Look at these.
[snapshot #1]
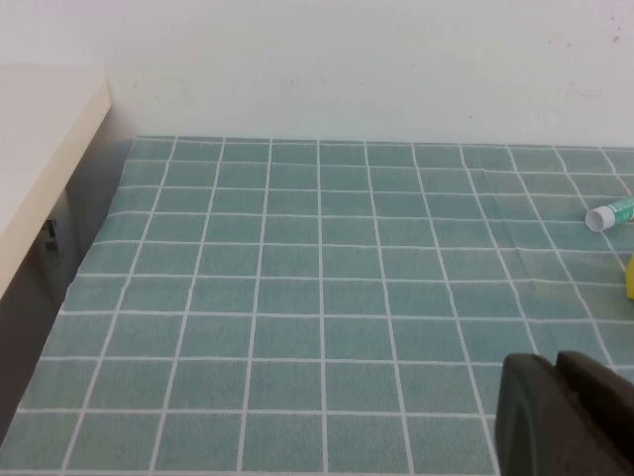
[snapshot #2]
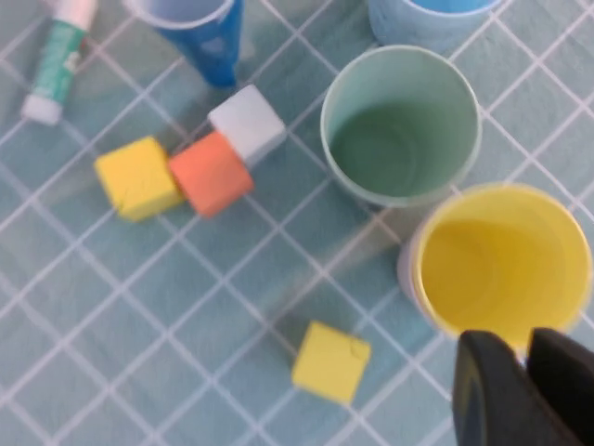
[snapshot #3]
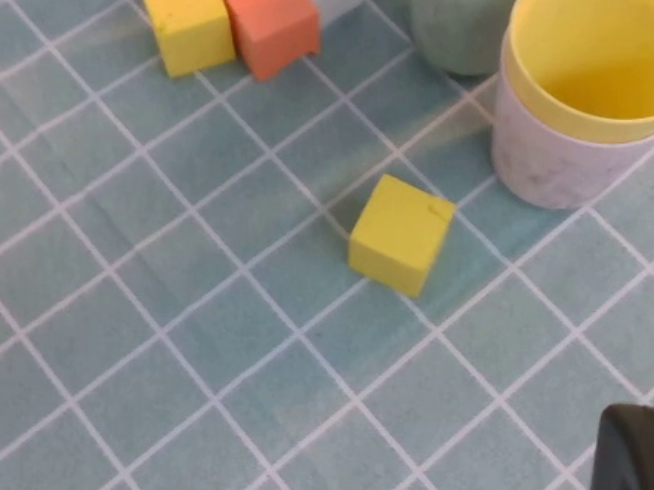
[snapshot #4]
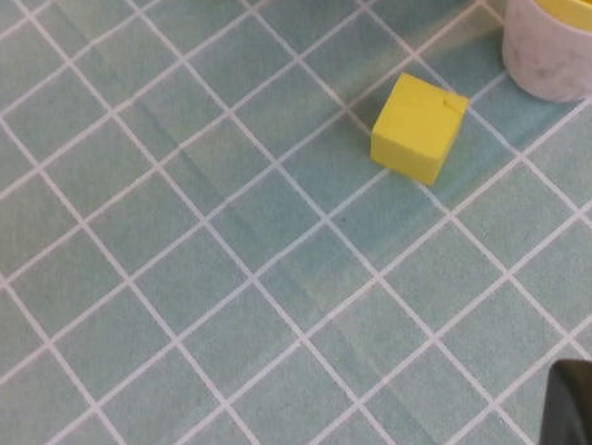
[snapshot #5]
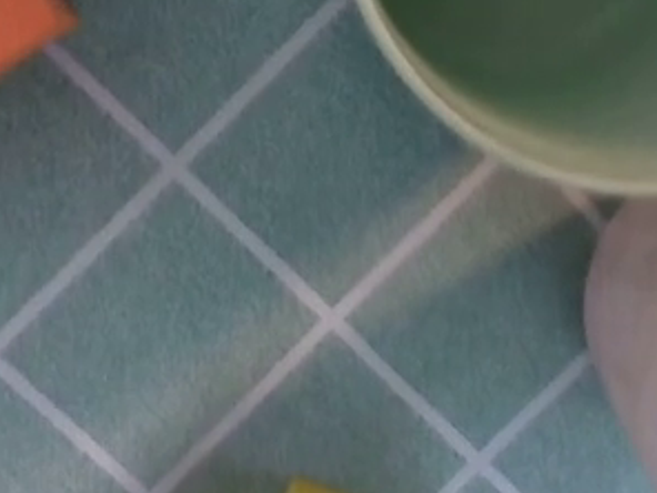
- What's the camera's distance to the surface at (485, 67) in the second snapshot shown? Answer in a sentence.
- The camera is separated from the surface at (485, 67) in the second snapshot shown by 0.360 m.
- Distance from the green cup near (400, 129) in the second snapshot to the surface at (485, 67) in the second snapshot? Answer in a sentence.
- The actual distance between the surface at (485, 67) in the second snapshot and the green cup near (400, 129) in the second snapshot is close to 0.070 m.
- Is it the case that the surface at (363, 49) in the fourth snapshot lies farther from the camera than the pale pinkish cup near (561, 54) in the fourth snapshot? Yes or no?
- yes
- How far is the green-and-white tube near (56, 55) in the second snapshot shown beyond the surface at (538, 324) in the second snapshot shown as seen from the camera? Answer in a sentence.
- Seen from the camera, the green-and-white tube near (56, 55) in the second snapshot shown lies further off than the surface at (538, 324) in the second snapshot shown by about 0.074 m.
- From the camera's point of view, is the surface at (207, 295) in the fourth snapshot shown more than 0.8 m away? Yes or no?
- no
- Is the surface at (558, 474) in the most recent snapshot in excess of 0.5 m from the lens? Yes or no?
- no
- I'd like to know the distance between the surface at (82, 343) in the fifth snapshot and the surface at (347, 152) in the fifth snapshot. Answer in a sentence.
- The vector from the surface at (82, 343) in the fifth snapshot to the surface at (347, 152) in the fifth snapshot has a length of 0.058 m.
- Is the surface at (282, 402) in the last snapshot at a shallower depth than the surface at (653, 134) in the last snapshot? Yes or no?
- no
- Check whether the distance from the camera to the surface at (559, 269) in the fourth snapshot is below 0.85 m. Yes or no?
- yes
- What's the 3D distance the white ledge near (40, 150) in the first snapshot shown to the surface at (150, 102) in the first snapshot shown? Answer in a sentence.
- A straight line from the white ledge near (40, 150) in the first snapshot shown to the surface at (150, 102) in the first snapshot shown would be 0.147 m long.
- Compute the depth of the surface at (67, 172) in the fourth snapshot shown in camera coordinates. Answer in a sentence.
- The depth of the surface at (67, 172) in the fourth snapshot shown is 0.408 m.
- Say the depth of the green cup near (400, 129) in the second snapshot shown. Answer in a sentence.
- The green cup near (400, 129) in the second snapshot shown appears at a camera distance of 0.348 m.
